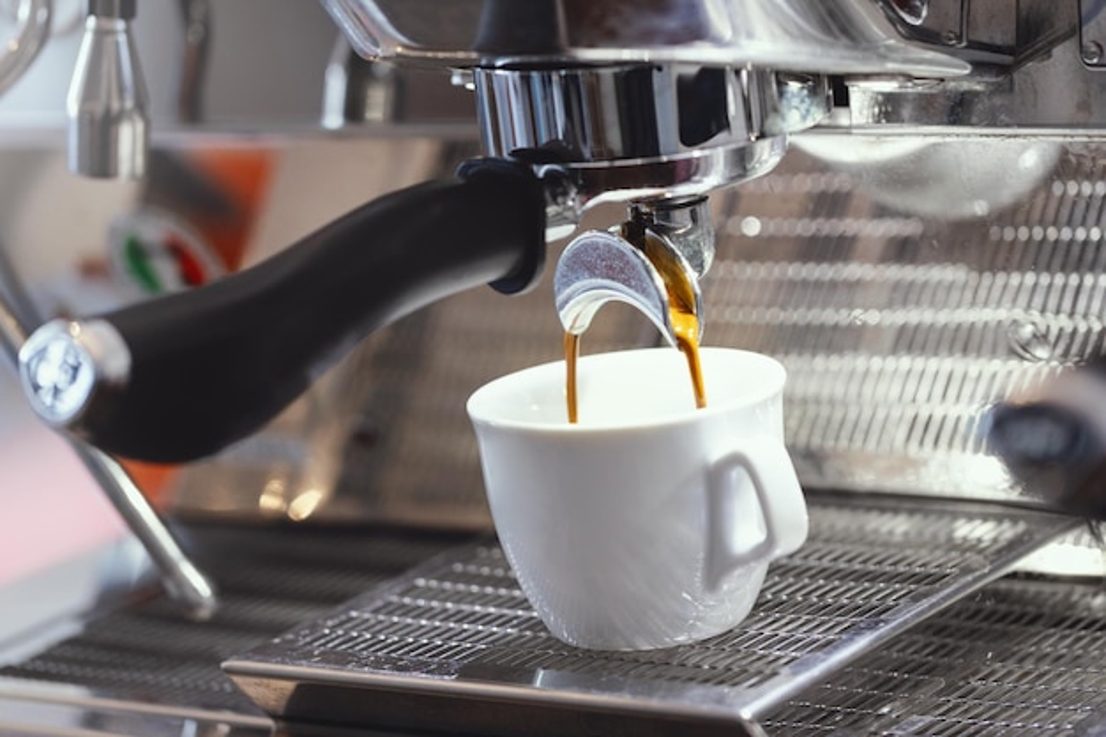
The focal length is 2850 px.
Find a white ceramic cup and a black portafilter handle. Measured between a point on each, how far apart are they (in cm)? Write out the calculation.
White ceramic cup: pixel (642, 493), depth ≈ 70.0 cm
Black portafilter handle: pixel (281, 319), depth ≈ 61.4 cm
Gap across the image ≈ 9.0 cm
Depth gap = 70.0 − 61.4 = 8.6 cm
Total distance = √(gap across the image² + depth gap²) = √(9.0² + 8.6²) = 12.4 cm
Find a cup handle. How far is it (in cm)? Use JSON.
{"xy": [771, 508], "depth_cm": 69.9}
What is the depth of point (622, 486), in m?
0.700
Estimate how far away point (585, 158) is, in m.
0.672
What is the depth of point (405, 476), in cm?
93.2
